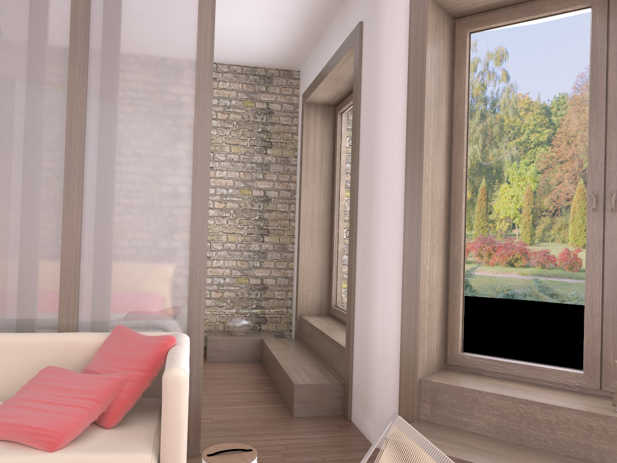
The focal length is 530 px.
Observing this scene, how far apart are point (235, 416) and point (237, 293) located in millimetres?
2280

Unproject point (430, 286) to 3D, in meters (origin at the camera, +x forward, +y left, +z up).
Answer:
(3.27, -0.75, -0.33)

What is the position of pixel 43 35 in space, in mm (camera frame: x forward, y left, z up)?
(3025, 1499, 1107)

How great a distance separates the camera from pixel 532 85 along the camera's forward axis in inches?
125

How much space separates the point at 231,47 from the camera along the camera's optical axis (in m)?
5.51

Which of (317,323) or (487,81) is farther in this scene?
(317,323)

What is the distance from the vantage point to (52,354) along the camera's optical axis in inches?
108

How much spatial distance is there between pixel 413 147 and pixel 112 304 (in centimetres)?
198

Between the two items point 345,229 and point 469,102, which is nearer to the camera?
point 469,102

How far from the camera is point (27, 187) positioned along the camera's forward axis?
2997 millimetres

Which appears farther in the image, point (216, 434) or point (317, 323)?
point (317, 323)

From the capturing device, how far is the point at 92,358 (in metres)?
2.77

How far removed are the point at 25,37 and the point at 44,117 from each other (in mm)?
459

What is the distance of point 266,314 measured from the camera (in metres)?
6.07

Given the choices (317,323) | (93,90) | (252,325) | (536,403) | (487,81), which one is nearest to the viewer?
(536,403)

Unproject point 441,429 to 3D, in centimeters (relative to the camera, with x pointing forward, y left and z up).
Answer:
(300, -75, -111)

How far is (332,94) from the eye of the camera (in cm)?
538

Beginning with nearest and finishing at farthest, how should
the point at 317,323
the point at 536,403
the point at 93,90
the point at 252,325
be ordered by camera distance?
the point at 536,403 → the point at 93,90 → the point at 317,323 → the point at 252,325

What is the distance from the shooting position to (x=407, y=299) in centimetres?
320

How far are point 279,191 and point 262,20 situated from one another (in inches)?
77.1

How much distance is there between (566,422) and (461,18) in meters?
2.49

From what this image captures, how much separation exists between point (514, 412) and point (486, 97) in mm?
1872

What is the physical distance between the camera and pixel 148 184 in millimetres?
3091
